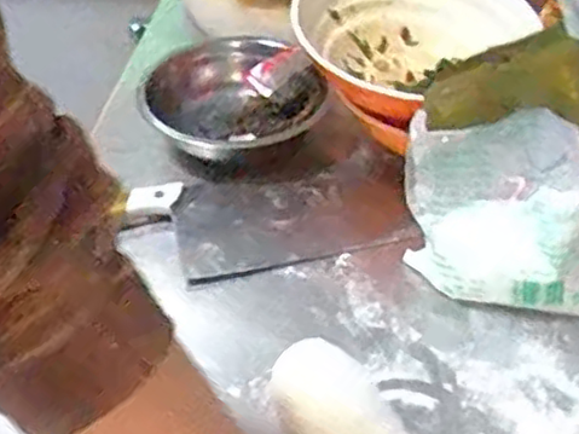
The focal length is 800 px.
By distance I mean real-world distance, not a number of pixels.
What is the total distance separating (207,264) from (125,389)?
261 mm

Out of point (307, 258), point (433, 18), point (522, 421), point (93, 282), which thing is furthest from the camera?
point (433, 18)

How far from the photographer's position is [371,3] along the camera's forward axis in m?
0.681

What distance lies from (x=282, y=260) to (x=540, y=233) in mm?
178

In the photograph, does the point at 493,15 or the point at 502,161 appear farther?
the point at 493,15

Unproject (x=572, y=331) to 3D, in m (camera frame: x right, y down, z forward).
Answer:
(0.182, 0.074, 0.519)

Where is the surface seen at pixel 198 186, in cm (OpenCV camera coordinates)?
(-7.2, -2.4, 63.6)

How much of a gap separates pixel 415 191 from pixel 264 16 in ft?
1.040

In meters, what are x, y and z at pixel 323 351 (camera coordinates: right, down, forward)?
(0.020, 0.079, 0.475)

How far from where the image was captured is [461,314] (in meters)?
0.535

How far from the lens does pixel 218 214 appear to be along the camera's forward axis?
60.7cm

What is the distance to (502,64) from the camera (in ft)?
1.608

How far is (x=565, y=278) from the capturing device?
49.6 cm

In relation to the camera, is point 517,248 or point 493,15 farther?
point 493,15

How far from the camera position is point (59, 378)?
29.8cm

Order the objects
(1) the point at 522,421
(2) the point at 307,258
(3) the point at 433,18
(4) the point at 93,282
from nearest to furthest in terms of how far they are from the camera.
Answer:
1. (4) the point at 93,282
2. (1) the point at 522,421
3. (2) the point at 307,258
4. (3) the point at 433,18

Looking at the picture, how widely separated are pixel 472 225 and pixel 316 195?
0.496 ft

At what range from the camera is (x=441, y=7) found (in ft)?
2.117

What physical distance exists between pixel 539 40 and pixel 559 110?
4.9 cm

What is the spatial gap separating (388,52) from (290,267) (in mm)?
213

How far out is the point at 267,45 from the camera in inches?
28.36

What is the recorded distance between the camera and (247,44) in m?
0.721

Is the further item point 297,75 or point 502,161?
point 297,75
